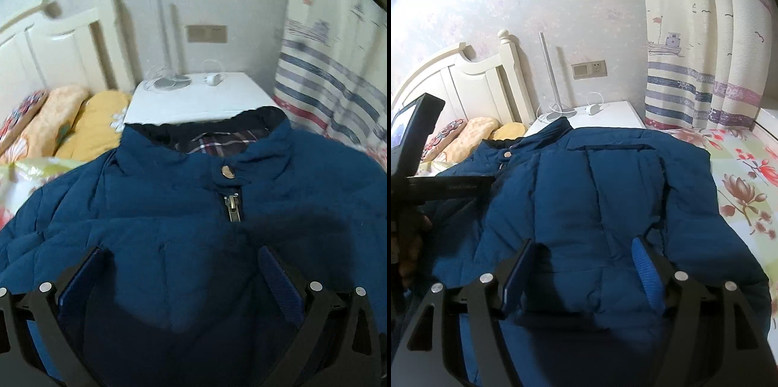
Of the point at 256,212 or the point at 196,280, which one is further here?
the point at 256,212

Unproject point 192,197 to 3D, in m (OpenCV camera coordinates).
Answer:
(-0.001, 0.003, 0.137)

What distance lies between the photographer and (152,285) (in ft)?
0.31

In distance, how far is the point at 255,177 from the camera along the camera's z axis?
0.14m

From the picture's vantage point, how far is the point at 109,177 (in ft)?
0.49

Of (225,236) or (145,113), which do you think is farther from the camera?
(145,113)

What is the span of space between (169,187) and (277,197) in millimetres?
85

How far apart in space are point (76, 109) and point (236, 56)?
726mm

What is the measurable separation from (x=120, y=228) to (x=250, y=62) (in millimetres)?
908

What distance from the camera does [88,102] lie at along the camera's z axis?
2.020 feet

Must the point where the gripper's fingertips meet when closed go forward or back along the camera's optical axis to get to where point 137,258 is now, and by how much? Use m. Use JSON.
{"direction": "back", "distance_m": 0.025}

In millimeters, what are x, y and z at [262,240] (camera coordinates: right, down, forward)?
(47, 31, 115)

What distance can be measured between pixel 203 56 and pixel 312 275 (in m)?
0.87

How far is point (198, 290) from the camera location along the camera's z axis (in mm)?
90

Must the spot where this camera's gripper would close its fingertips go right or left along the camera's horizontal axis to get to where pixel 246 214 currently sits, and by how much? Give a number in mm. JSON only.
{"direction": "right", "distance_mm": 46}

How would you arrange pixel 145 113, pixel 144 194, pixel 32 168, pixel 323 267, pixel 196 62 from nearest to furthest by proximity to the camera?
pixel 323 267, pixel 144 194, pixel 32 168, pixel 145 113, pixel 196 62

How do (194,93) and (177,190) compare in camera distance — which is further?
(194,93)

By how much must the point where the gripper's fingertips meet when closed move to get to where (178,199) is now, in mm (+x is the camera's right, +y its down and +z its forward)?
(-3, -32, 7)

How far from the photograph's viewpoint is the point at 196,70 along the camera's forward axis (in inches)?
27.73

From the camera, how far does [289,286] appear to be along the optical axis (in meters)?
0.07

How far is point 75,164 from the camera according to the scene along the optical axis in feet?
0.78

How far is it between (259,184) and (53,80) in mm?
986

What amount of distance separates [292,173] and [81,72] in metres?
0.90

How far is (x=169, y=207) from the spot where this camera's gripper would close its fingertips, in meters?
0.03

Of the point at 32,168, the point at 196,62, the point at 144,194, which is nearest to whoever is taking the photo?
the point at 144,194

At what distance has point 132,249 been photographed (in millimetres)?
109

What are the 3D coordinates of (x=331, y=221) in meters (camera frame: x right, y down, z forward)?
(0.110, 0.021, 0.115)
